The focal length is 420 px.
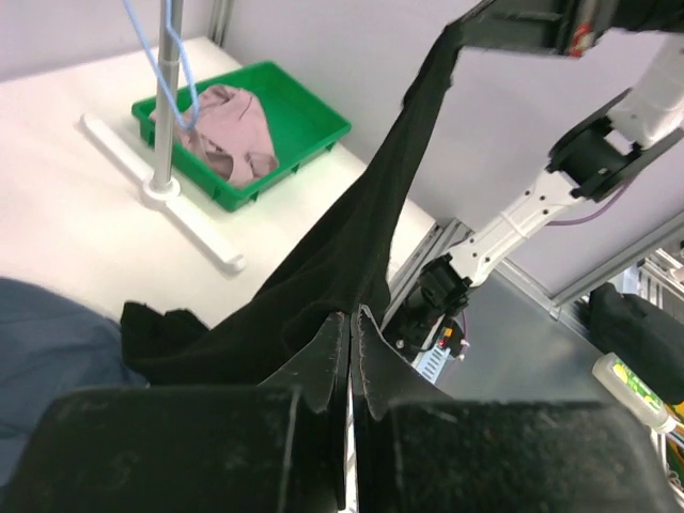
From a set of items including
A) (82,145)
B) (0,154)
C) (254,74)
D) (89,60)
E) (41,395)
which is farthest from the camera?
(254,74)

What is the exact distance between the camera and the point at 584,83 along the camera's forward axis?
2.288 feet

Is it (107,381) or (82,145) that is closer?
(107,381)

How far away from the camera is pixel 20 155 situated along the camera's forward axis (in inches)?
24.42

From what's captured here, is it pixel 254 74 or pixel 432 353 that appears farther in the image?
pixel 254 74

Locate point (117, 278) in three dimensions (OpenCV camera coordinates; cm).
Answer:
(-31.8, 2.9, 57.2)

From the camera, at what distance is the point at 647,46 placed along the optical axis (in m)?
0.63

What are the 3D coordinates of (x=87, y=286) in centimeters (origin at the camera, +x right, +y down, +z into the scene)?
(-34.7, 4.0, 55.1)

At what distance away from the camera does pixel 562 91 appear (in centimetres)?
71.9

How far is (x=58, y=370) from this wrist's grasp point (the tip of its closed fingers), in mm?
450

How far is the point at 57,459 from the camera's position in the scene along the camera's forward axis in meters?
0.03

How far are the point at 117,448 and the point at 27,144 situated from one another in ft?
2.59

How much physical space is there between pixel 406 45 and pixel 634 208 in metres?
0.53

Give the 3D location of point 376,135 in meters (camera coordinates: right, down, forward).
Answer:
(0.067, -0.278, 0.952)

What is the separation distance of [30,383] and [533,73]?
85.2 centimetres

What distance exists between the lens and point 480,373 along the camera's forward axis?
73.3 cm

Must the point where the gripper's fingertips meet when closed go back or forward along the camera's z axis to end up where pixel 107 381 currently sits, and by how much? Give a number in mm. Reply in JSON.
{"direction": "forward", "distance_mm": 331}

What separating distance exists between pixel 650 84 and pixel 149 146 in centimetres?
73.0

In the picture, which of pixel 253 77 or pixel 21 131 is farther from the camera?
pixel 253 77

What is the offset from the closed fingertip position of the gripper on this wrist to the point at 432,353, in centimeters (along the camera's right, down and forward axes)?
(14.5, 14.6, 56.8)

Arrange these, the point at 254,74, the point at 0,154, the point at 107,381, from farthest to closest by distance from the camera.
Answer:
the point at 254,74 → the point at 0,154 → the point at 107,381

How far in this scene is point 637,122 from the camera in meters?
0.48

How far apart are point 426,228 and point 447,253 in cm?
28.5

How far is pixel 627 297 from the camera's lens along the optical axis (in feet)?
2.94

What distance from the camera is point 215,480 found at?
0.03m

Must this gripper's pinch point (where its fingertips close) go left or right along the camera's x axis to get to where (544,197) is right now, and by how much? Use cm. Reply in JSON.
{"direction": "right", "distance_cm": 26.4}

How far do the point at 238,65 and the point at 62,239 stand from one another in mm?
610
